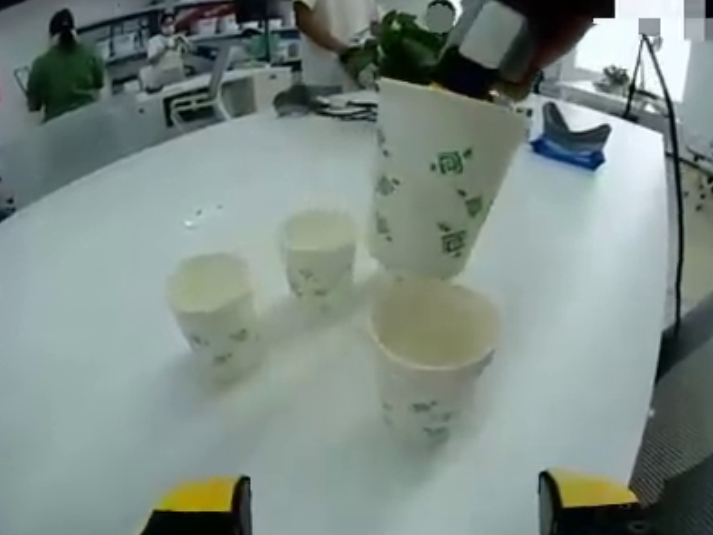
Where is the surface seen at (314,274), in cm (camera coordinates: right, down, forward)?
(-3.4, 0.6, 31.1)

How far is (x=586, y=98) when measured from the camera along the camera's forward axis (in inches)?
99.89

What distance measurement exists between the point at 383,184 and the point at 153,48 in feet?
11.841

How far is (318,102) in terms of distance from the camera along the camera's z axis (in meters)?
1.139

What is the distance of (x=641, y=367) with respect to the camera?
27.4cm

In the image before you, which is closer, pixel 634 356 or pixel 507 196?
pixel 634 356

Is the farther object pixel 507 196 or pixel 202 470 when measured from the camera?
pixel 507 196

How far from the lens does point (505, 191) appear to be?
0.589 metres

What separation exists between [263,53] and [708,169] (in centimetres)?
465.1

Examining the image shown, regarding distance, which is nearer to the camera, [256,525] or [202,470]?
[256,525]

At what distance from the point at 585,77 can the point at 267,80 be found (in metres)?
3.469

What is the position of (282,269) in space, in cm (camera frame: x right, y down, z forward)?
(-8.1, 0.1, 41.7)

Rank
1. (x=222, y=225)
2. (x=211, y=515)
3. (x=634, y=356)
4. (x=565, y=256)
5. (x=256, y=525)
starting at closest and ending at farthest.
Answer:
(x=211, y=515), (x=256, y=525), (x=634, y=356), (x=565, y=256), (x=222, y=225)

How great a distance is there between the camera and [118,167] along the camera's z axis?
0.840 m

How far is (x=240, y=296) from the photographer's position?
0.867ft

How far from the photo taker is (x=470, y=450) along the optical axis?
23.1 centimetres

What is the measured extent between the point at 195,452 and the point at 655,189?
3.086ft

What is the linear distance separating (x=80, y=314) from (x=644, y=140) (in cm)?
166.3

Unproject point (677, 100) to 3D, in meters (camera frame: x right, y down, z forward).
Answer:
(3.373, -1.950, 2.779)

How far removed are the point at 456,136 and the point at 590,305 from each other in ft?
0.997

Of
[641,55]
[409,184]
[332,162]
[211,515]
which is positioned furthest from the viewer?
[641,55]

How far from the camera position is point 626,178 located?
0.693 meters

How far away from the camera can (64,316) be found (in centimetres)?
36.3
